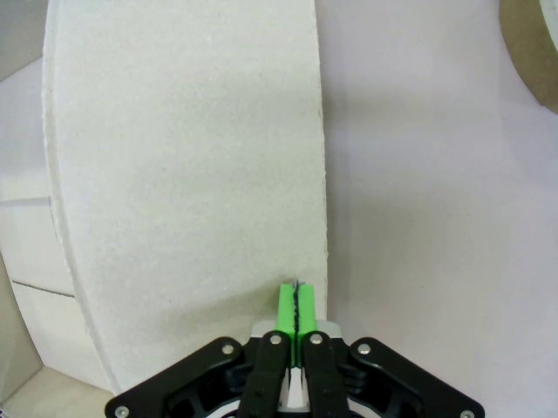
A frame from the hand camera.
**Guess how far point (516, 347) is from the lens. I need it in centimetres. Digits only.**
18.6

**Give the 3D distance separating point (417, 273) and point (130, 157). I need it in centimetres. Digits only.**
17.5

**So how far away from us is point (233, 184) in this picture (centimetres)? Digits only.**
12.8

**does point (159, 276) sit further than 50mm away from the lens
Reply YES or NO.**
YES

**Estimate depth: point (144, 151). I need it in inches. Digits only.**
4.3

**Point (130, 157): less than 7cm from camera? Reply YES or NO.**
NO

